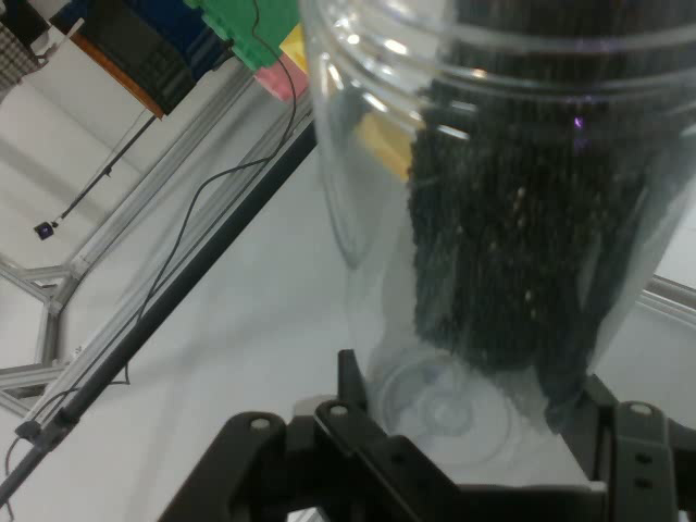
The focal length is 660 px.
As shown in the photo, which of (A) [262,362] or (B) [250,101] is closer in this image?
(A) [262,362]

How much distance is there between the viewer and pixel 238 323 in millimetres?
1569

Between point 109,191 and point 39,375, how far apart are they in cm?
125.6

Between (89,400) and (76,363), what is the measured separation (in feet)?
4.611

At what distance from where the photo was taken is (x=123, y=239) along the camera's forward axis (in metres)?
2.810

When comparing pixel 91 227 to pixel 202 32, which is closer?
pixel 202 32

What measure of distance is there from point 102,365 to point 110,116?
8.510ft

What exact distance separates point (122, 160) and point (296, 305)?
6.521 ft

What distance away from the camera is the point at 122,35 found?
2.346m

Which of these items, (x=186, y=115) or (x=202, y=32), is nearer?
(x=202, y=32)

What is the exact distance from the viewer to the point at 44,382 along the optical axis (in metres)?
2.065

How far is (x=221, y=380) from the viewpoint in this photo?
4.783 feet

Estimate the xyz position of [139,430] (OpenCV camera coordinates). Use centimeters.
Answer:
(-49.1, 40.1, 156.2)

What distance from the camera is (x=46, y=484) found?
171.5 centimetres

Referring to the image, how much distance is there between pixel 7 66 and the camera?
1690 mm

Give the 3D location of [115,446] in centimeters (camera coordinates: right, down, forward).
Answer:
(-55.6, 44.7, 159.0)

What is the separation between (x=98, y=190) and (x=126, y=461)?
6.149 feet

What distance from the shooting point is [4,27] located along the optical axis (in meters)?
1.628

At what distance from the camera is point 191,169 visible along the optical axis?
277.1cm

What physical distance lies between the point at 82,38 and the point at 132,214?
0.844 meters

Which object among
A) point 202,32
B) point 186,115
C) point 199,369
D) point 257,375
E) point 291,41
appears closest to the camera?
point 291,41

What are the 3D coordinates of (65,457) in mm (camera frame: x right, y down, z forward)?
(-737, 516, 1737)

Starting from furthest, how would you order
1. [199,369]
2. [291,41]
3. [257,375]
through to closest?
[199,369], [257,375], [291,41]
